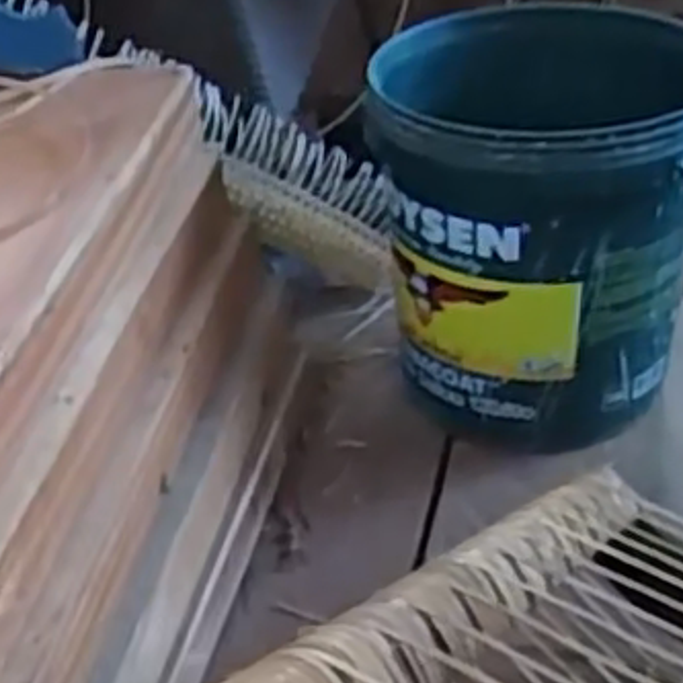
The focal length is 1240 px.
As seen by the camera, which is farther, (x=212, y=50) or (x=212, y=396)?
(x=212, y=50)

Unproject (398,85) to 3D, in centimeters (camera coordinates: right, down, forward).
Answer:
(5.3, -23.6, 118.2)

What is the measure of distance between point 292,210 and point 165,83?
0.28m

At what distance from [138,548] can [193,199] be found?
1.180 ft

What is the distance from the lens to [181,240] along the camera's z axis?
1.07 meters

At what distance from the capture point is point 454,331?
113.8cm

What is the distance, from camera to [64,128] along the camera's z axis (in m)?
1.04

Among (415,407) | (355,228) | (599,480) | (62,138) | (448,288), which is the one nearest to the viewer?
(599,480)

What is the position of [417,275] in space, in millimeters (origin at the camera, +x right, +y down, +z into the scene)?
(68, -58, 1133)

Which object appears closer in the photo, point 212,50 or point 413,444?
point 413,444

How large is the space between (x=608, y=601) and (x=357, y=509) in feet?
1.30

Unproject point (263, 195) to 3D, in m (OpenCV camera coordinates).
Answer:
(-0.083, -0.154, 1.341)

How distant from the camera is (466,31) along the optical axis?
125.0 centimetres

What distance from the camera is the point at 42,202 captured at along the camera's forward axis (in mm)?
905

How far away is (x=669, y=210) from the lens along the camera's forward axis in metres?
1.08

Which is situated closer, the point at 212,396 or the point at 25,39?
the point at 212,396

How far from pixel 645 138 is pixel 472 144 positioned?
0.14 m

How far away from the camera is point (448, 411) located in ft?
3.90

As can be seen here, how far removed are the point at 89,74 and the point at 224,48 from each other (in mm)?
384

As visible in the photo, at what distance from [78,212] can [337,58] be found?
1.16 metres

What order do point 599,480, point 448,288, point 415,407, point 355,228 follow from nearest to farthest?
point 599,480
point 448,288
point 415,407
point 355,228

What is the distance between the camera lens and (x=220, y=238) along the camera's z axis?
1.13 meters

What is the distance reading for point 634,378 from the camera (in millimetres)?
1170
